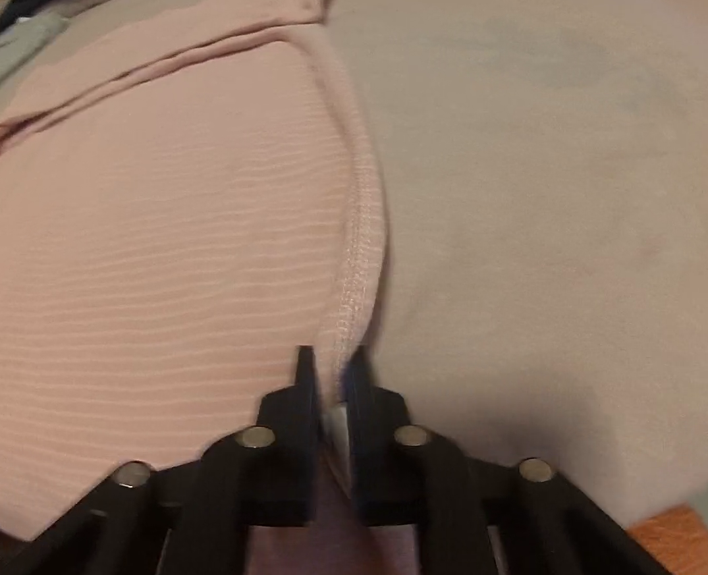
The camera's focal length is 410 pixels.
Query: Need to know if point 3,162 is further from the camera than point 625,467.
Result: Yep.
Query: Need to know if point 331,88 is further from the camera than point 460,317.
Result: Yep.
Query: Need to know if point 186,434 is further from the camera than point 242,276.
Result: Nope.
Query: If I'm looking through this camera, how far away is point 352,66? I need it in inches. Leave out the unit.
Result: 8.1
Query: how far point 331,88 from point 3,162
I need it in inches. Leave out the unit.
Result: 11.3
